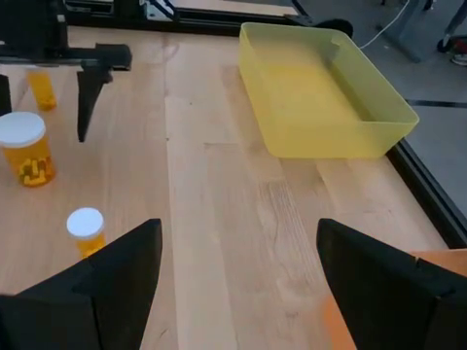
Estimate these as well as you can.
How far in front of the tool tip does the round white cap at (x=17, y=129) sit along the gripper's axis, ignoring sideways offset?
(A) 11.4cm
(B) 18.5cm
B
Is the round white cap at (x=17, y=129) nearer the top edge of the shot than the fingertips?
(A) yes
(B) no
A
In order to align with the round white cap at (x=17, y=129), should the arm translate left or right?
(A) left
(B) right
A
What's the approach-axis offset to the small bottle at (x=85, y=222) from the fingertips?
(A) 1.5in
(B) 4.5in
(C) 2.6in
B
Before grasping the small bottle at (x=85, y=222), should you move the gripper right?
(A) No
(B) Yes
A
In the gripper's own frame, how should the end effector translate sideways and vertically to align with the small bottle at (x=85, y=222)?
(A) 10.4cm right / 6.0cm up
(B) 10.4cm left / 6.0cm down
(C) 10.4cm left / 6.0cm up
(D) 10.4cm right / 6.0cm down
B
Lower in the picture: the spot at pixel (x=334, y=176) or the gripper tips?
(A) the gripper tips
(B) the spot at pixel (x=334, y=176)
A
